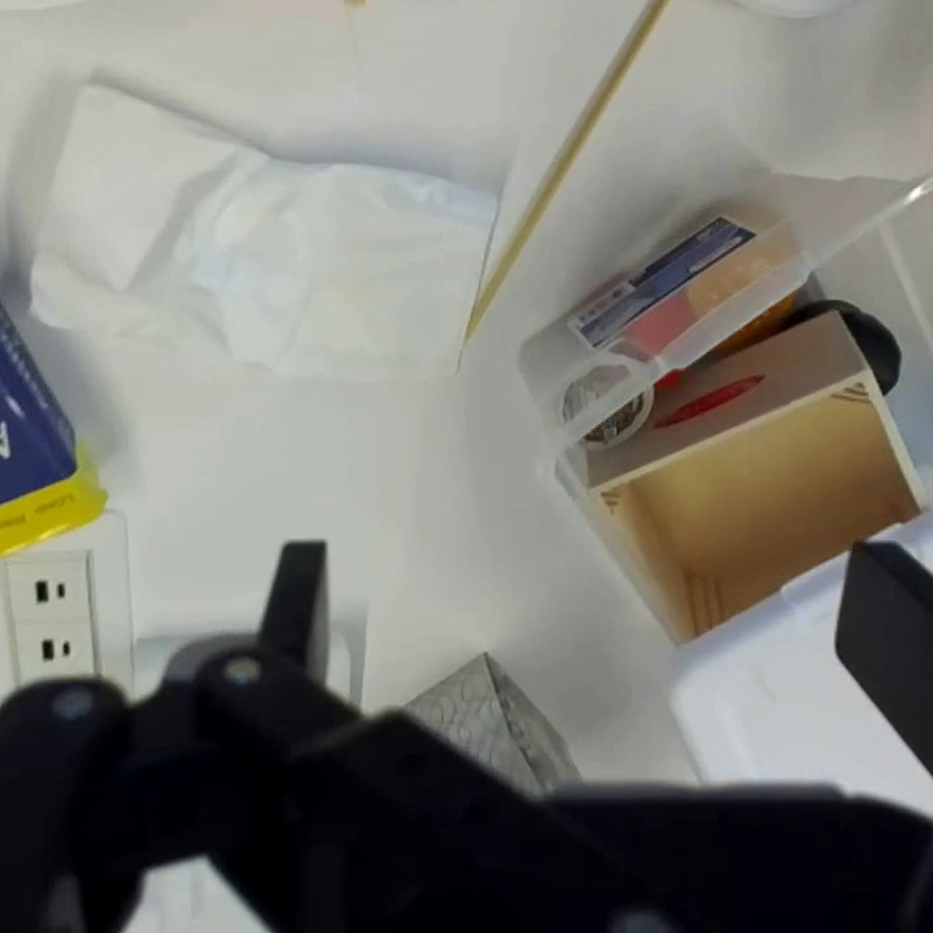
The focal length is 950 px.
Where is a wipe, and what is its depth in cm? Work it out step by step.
Pixel: (231, 253)
Endpoints: (50, 199), (470, 310)
Apparent size = sqrt((470 - 50)**2 + (310 - 199)**2) = 434 px
True size ~ 19.5 cm
Depth = focal length * true size / apparent size = 950 * 19.5 / 434 = 42.7 cm
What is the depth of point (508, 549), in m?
0.546
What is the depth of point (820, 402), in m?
0.465
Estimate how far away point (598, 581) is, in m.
0.574
